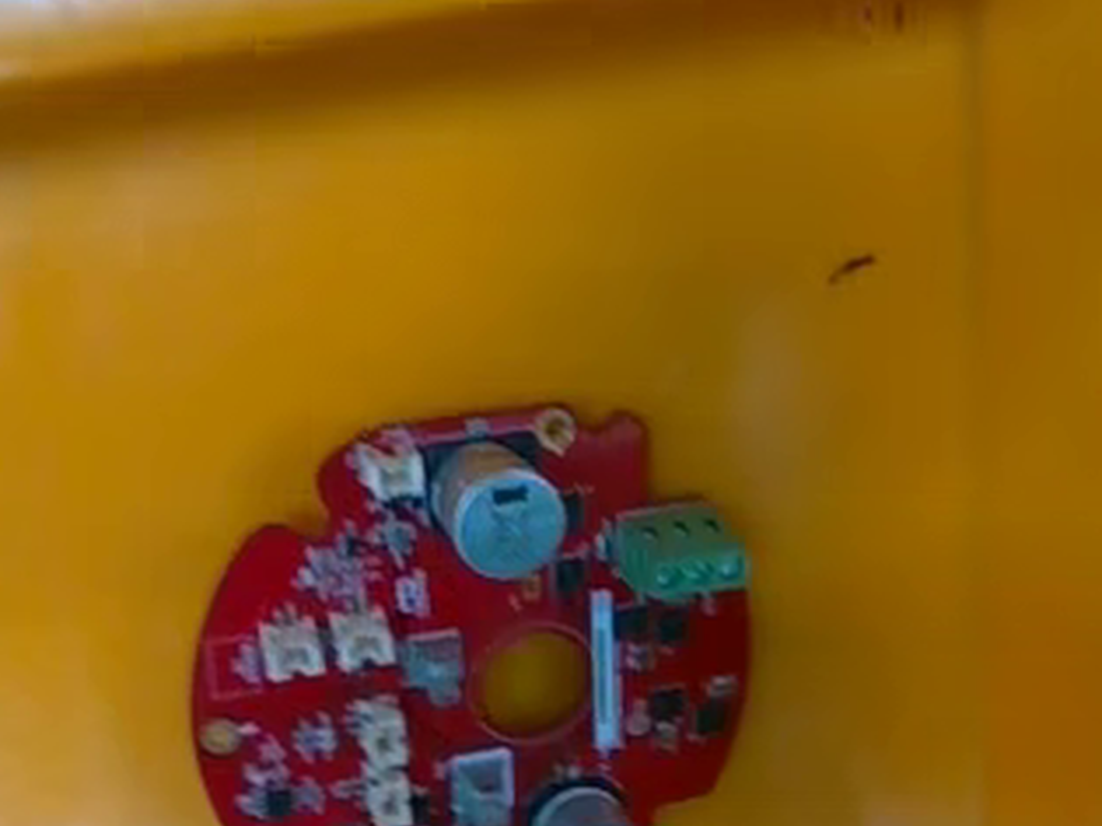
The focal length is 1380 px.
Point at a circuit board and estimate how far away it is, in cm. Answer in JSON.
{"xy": [344, 698], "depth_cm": 21.2}
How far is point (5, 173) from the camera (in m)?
0.198
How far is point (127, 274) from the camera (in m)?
0.203
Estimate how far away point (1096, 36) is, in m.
0.171
